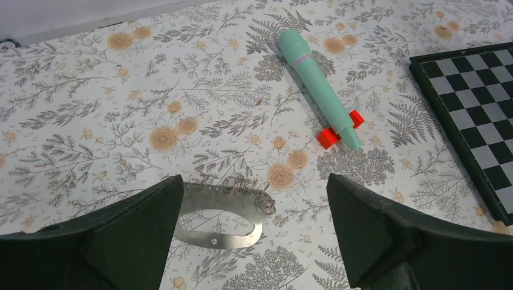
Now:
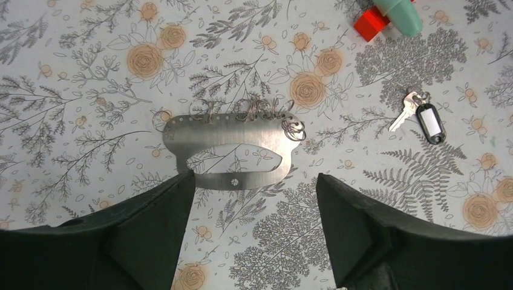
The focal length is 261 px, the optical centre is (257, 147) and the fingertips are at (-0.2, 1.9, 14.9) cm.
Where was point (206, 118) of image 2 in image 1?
[200, 187]
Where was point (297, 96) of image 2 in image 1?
[272, 180]
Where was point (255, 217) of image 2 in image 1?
[226, 275]
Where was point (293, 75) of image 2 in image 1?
[271, 164]
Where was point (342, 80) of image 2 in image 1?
[306, 173]
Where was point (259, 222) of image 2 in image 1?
[228, 279]
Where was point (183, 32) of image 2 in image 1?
[196, 124]
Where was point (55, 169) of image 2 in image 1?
[67, 210]
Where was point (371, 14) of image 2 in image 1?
[327, 132]
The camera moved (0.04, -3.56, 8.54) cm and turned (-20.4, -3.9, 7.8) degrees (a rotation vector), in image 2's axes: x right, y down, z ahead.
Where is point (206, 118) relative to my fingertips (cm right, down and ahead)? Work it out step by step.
In image 1: (200, 187)
Lens distortion: small
With the camera's turn undone = (200, 187) rotated by (20.4, 3.9, -7.8) degrees = (218, 100)
Shift in y = 100 - 118 = -18 px
Pixels from centre = 100 - 147 = -47 px
Depth = (focal length * move down - pixels from centre * move ahead) / shift = (261 * (-3.56) - (-47) * 8.54) / (-18) = (-929.16 - (-401.38)) / (-18) = -527.78 / (-18) = 29.3 cm
Right of the camera = (x - centre x) * depth / focal length = (206 - 257) * 29.3 / 261 = -5.7 cm
Down from the camera = (y - centre y) * depth / focal length = (118 - 147) * 29.3 / 261 = -3.3 cm
From the fingertips = (right, down, depth) - fingertips = (-5.7, -3.3, 29.3) - (-0.2, 1.9, 14.9) = (-5.5, -5.2, 14.4) cm
Would the fingertips close on that exact spot? no
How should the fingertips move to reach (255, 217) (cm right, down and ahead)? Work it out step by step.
In image 1: (226, 275)
Lens distortion: small
With the camera's turn undone = (226, 275) rotated by (20.4, 3.9, -7.8) degrees = (256, 175)
Shift in y = 175 - 217 = -42 px
Pixels from centre = 175 - 147 = 28 px
Depth = (focal length * move down - pixels from centre * move ahead) / shift = (261 * (-3.56) - 28 * 8.54) / (-42) = (-929.16 - 239.12) / (-42) = -1168.28 / (-42) = 27.8 cm
Right of the camera = (x - centre x) * depth / focal length = (255 - 257) * 27.8 / 261 = -0.2 cm
Down from the camera = (y - centre y) * depth / focal length = (217 - 147) * 27.8 / 261 = 7.5 cm
From the fingertips = (right, down, depth) - fingertips = (-0.2, 7.5, 27.8) - (-0.2, 1.9, 14.9) = (0.0, 5.6, 12.9) cm
Would the fingertips close on that exact spot? no
